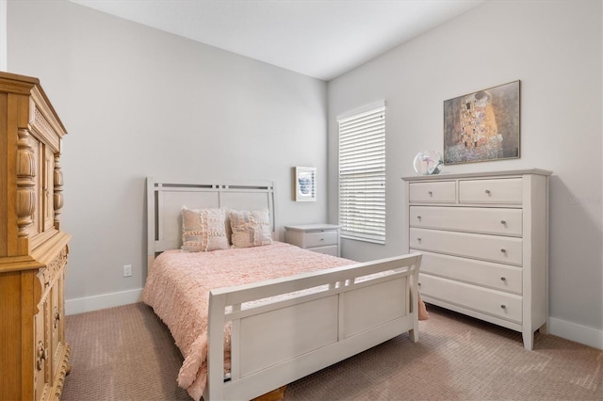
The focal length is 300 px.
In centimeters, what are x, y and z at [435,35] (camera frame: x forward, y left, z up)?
(314, -139, 172)

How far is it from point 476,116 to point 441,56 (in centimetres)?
78

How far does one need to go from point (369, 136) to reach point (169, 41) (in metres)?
2.56

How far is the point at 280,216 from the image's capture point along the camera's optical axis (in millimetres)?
4098

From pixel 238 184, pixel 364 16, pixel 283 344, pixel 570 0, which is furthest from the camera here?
pixel 238 184

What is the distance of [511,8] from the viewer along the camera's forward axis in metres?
2.59

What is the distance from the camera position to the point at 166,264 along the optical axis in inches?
104

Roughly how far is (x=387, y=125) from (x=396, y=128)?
14cm

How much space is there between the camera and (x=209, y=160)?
3518mm

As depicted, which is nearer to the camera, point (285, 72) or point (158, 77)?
point (158, 77)

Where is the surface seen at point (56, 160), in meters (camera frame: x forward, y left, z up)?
(1.70, 1.38, 0.22)

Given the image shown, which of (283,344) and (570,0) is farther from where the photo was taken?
(570,0)

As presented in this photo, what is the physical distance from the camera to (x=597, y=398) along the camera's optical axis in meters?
1.62

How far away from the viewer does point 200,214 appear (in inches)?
123

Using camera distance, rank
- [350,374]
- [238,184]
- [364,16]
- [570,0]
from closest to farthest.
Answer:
[350,374]
[570,0]
[364,16]
[238,184]

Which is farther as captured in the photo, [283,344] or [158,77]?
[158,77]

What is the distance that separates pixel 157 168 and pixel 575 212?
3.73 meters

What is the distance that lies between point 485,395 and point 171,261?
2415 mm

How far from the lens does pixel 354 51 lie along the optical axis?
3.63 meters

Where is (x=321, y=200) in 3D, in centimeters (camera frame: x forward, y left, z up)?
(452, -30, 1)

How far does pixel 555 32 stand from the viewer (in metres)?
2.36

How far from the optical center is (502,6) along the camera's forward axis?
8.68 ft

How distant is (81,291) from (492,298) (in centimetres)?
356
